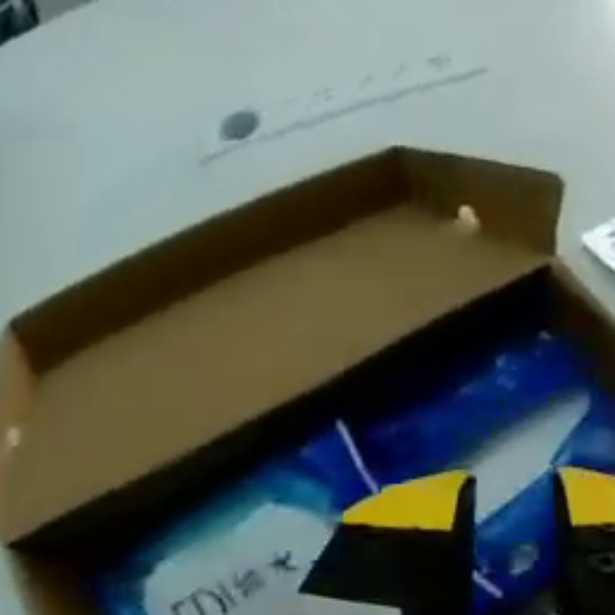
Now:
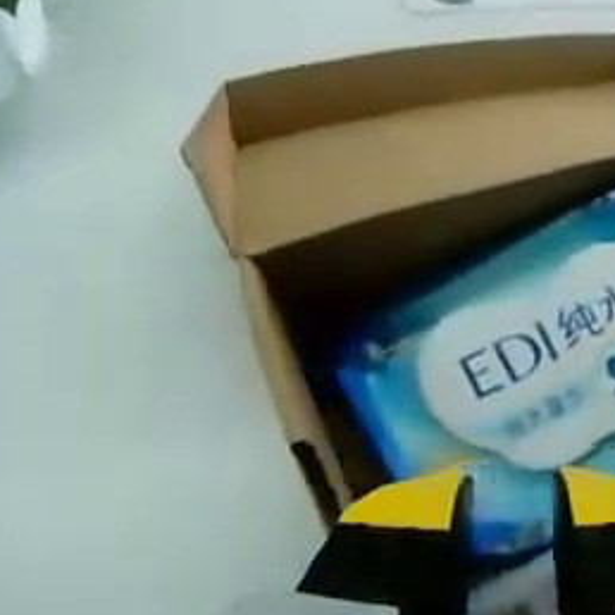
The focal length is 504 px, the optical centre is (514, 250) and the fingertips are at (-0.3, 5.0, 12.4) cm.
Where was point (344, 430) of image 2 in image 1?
out of view
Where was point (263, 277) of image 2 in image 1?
[25, 556]
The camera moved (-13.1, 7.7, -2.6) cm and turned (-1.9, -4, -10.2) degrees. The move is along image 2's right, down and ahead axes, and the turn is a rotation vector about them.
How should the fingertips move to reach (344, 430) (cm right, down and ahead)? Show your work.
In image 1: out of view, so can't triangulate
Estimated depth ≈ 19.0 cm
Right of the camera ≈ -7.0 cm
Down from the camera ≈ 7.4 cm
From the fingertips = (right, down, depth) - fingertips = (-7.0, 7.4, 19.0) - (-0.3, 5.0, 12.4) = (-6.7, 2.4, 6.6) cm
Between the fingers? no
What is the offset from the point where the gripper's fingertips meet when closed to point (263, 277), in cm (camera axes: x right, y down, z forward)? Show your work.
In image 1: (25, 556)
Lens distortion: too large to triangulate
Estimated depth ≈ 15.0 cm
Right of the camera ≈ -8.2 cm
Down from the camera ≈ 0.9 cm
From the fingertips = (right, down, depth) - fingertips = (-8.2, 0.9, 15.0) - (-0.3, 5.0, 12.4) = (-7.9, -4.1, 2.6) cm
Between the fingers? no
